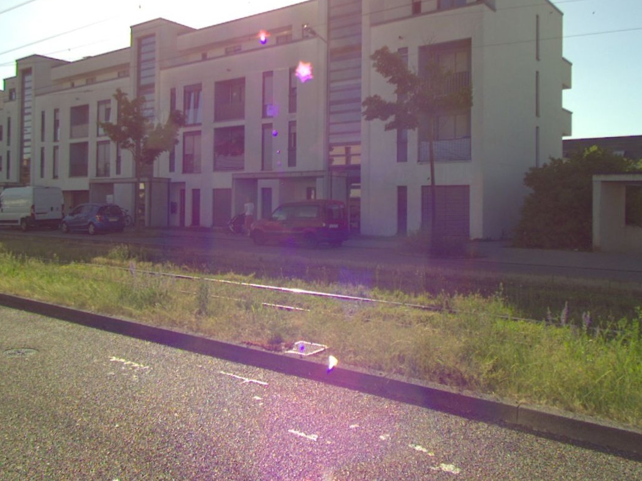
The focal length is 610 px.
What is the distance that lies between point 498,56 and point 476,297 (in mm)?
19741

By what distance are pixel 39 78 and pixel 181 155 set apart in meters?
19.1

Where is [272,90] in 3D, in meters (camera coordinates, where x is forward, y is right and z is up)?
(32.36, -2.63, 7.89)

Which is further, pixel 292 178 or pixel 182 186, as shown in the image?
pixel 182 186

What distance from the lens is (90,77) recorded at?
45547mm

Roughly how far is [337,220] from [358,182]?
32.7ft

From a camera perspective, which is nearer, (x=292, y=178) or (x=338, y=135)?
(x=292, y=178)

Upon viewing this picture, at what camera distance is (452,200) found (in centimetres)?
2678

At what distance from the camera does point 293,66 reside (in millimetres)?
31388

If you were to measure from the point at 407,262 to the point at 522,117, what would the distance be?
1594cm

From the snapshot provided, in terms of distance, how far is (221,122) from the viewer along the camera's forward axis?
3454 centimetres

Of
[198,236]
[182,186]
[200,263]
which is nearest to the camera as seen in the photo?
[200,263]

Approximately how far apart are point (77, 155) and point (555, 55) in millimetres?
33330

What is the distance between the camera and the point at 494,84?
26.7 meters

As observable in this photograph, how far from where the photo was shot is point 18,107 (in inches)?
1906

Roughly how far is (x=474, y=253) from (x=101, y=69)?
34742 millimetres

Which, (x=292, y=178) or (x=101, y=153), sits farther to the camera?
(x=101, y=153)

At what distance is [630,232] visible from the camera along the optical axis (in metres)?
23.5

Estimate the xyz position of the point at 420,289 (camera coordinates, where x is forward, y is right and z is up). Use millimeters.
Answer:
(11073, 1745, -833)

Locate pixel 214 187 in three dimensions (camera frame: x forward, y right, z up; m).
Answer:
(35.16, -6.26, 3.01)

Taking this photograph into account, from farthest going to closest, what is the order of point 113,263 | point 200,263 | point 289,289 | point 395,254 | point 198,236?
1. point 198,236
2. point 395,254
3. point 200,263
4. point 113,263
5. point 289,289

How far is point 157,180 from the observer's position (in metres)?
34.3

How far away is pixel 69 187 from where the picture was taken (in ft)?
144
